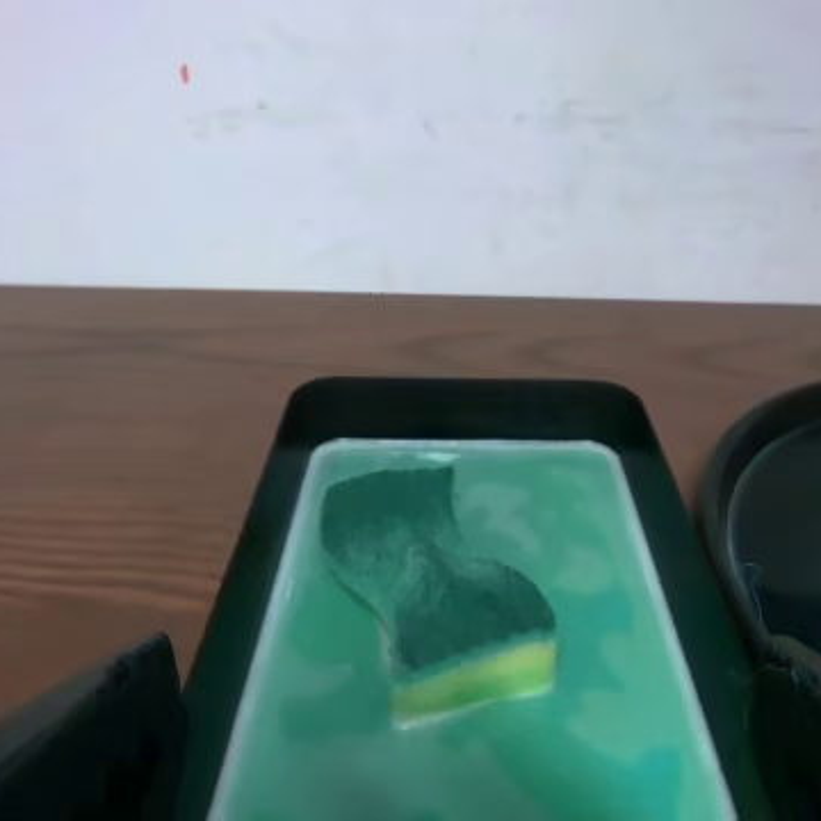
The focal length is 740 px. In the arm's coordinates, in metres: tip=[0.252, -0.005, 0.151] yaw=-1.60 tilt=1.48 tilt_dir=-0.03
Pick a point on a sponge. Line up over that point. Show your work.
Sponge: pixel (441, 605)
Spot straight below the gripper: below the image
Offset right in the image: about -0.005 m
Offset up in the image: about 0.139 m
Image right, in the arm's axes = (cos(yaw), sin(yaw)) = (cos(-1.60), sin(-1.60)) = (-0.029, -1.000)
Image up, in the arm's axes = (-sin(yaw), cos(yaw)) = (1.000, -0.029)
Move = offset right * image right + offset up * image up = -0.005 * (-0.029, -1.000) + 0.139 * (1.000, -0.029) = (0.139, 0.001) m
Target = tip + move = (0.252, -0.005) + (0.139, 0.001) = (0.391, -0.004) m
Length of the move = sqrt(0.139^2 + 0.001^2) = 0.139 m
Lined up before the move (within 0.02 m)? 0.139 >= 0.02, so no
